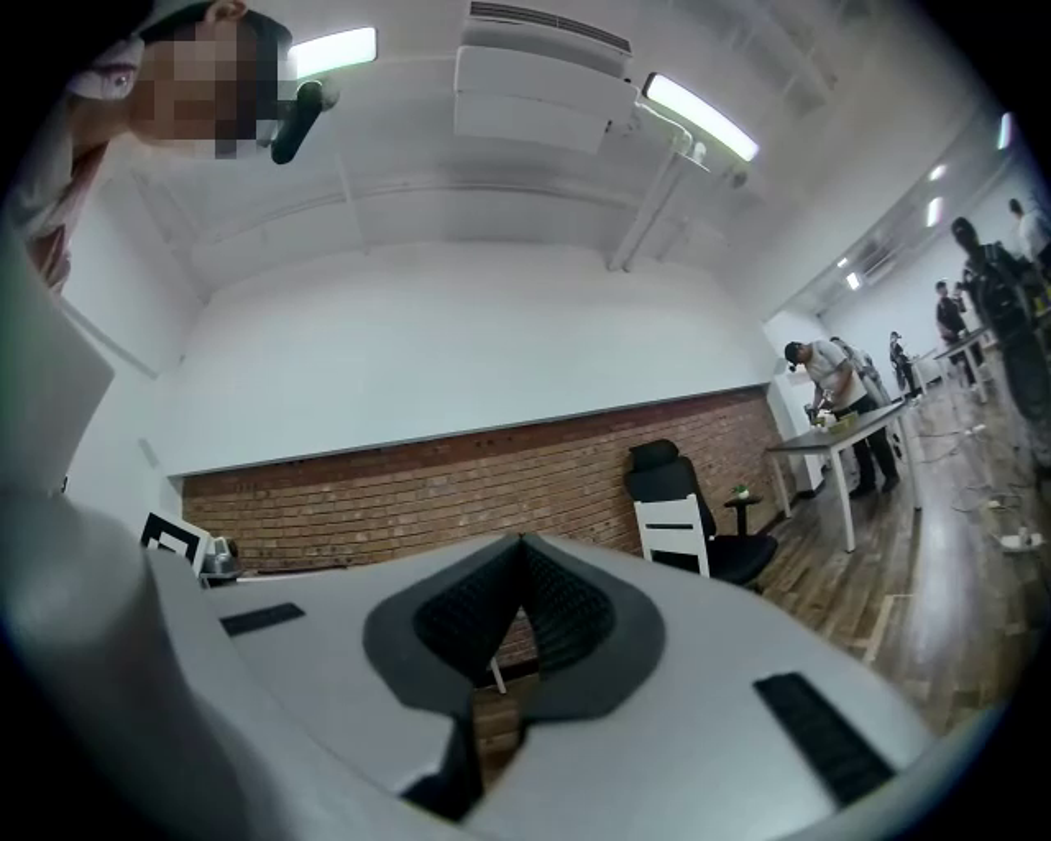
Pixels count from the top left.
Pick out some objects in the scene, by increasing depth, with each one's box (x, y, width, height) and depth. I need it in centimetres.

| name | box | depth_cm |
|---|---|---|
| white chair | [634, 494, 75, 83] | 99.4 |
| black office chair | [626, 439, 152, 147] | 142.3 |

